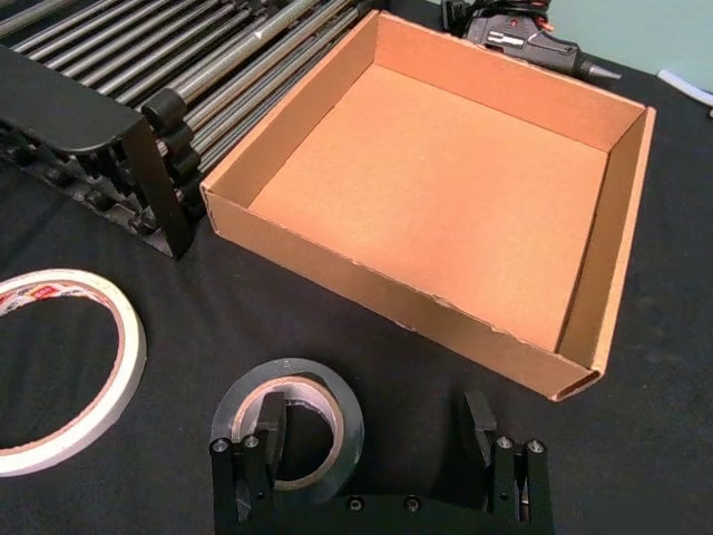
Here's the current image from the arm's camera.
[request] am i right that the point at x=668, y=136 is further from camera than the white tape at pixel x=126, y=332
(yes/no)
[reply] yes
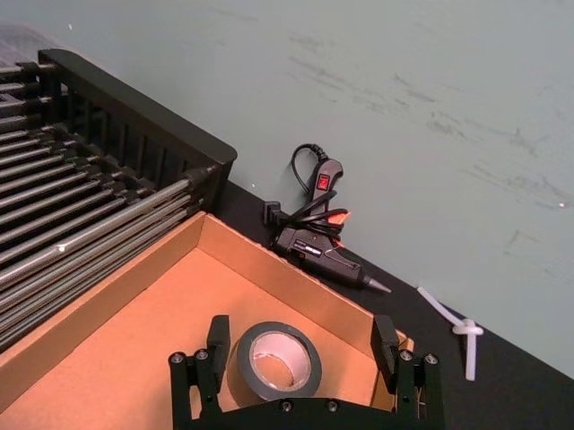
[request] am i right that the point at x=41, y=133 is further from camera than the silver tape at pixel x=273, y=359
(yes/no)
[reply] yes
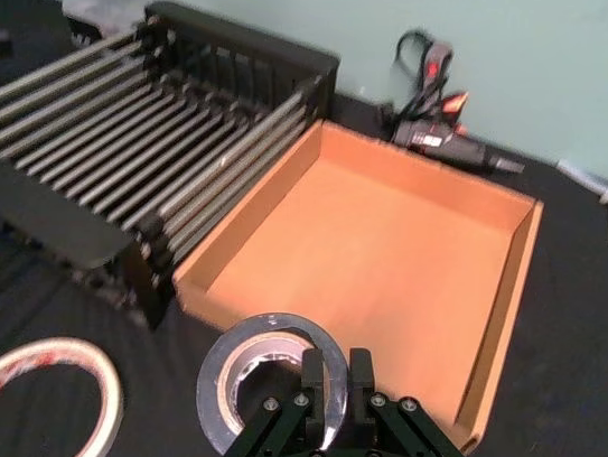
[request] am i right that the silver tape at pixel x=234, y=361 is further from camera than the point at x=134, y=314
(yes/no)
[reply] no
